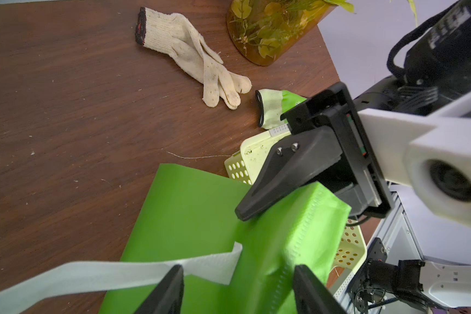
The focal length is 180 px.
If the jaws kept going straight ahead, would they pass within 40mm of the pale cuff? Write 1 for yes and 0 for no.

0

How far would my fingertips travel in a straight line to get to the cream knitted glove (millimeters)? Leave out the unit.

340

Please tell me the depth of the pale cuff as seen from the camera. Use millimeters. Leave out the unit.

401

